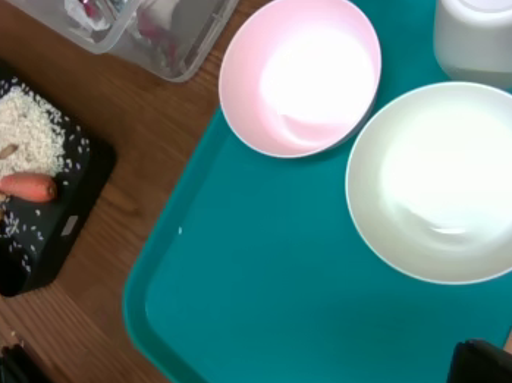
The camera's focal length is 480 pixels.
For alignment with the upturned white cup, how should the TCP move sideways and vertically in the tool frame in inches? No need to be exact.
Right: 6 inches, then up: 2 inches.

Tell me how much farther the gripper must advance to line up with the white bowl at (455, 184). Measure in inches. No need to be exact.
About 8 inches.

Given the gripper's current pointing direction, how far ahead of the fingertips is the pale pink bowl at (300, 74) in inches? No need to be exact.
About 12 inches.

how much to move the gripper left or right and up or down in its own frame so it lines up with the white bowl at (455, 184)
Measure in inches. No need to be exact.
Right: 6 inches, then down: 2 inches.

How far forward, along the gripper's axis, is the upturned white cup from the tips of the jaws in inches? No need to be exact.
About 8 inches.

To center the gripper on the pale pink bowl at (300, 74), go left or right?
Right.

